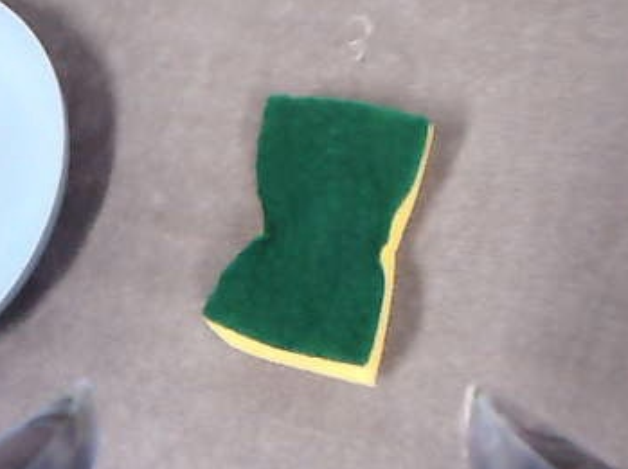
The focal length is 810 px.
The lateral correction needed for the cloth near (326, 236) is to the right.
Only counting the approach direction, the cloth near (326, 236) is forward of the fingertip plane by 166 millimeters.
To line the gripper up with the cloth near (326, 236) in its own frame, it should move 16 millimeters right and 30 millimeters down.
